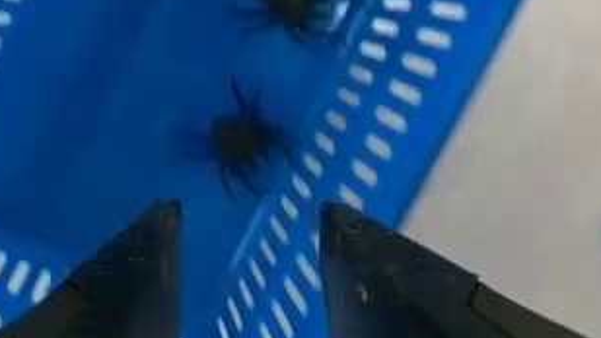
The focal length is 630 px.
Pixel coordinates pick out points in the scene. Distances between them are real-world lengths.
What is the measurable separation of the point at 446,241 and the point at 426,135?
0.259ft

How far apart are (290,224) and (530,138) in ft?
0.271

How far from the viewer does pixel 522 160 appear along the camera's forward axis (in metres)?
0.208

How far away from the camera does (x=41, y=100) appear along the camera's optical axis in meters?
0.170

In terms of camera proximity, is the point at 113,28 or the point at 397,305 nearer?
the point at 397,305

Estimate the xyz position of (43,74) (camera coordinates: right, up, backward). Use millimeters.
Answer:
(-73, 27, -168)

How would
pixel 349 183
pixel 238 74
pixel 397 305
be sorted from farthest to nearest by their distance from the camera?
pixel 238 74
pixel 349 183
pixel 397 305

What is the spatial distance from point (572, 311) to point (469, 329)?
6.83 inches

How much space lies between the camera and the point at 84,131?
17.6 cm

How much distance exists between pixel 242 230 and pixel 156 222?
9.9 cm

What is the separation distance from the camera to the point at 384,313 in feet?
0.269

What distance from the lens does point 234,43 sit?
17.8 cm

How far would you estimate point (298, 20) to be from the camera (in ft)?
0.586

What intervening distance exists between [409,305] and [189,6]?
123 mm

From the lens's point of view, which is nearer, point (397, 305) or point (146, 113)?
point (397, 305)

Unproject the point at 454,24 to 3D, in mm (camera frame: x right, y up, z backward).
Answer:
(34, 33, -146)

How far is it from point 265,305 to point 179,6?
85 millimetres

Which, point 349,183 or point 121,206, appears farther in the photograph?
point 121,206

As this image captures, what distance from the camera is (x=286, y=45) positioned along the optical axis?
0.591 feet

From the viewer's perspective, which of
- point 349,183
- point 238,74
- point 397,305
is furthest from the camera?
point 238,74

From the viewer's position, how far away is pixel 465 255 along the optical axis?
0.698 ft

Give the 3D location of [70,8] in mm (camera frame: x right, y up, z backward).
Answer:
(-64, 45, -165)

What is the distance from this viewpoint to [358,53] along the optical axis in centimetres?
17.8
